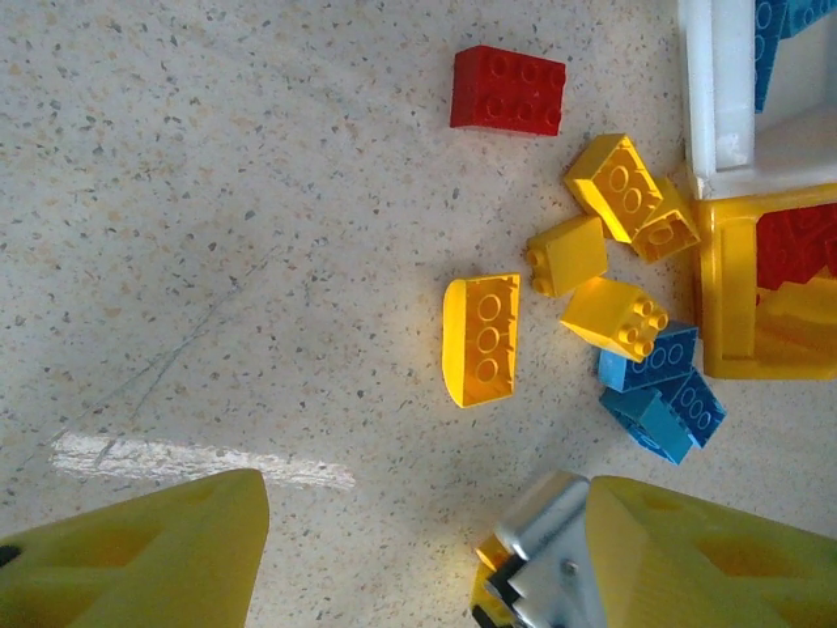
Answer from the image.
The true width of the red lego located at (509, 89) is 32 millimetres.
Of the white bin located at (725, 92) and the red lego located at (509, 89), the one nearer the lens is the red lego.
